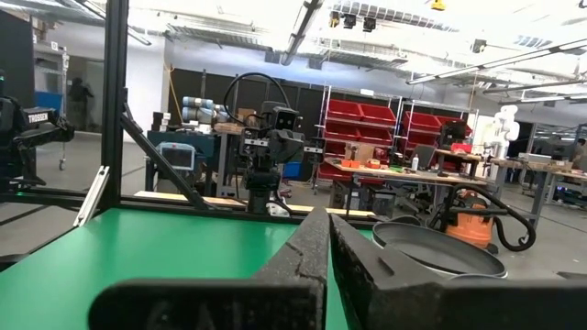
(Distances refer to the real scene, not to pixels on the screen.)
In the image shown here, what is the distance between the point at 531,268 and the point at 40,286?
3.478 metres

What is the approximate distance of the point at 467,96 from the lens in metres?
5.136

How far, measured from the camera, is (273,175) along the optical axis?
75.2 centimetres

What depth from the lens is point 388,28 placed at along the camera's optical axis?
4271mm

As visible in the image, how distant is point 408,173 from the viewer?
3.150 metres

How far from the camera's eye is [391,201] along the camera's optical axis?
2.996m

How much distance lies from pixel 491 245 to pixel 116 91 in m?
3.437

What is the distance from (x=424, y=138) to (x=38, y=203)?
4.069 metres

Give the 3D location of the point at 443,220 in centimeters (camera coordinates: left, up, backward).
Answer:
(-147.7, -53.6, -293.3)

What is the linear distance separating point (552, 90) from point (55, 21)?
7.931m

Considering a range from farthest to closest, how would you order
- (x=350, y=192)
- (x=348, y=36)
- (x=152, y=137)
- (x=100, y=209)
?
(x=348, y=36) → (x=350, y=192) → (x=152, y=137) → (x=100, y=209)

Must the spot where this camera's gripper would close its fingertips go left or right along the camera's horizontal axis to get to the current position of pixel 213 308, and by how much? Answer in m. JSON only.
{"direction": "left", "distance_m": 0.021}

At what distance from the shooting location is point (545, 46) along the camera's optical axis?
393.5 centimetres

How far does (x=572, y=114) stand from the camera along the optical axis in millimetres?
4966

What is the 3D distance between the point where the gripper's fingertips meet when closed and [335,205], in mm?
3143

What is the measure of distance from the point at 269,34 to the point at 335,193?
110.43 inches

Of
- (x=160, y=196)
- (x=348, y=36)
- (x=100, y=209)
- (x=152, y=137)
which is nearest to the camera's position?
(x=100, y=209)

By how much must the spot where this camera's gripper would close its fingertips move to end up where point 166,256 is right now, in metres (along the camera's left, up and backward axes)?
(0.230, -0.135, -0.397)

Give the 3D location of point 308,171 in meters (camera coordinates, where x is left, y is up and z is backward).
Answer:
(-0.184, -0.071, -3.908)

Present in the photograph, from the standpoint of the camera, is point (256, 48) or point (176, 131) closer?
point (176, 131)

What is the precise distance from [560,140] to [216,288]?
20.847 ft

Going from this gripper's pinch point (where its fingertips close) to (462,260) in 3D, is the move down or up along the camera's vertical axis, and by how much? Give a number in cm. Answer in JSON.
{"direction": "down", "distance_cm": 13.3}

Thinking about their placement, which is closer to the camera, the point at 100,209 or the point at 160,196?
the point at 100,209

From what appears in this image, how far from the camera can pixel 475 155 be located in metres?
3.405

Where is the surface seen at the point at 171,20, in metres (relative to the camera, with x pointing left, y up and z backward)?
(1.884, 2.225, -4.494)

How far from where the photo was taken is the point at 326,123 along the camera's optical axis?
3850 millimetres
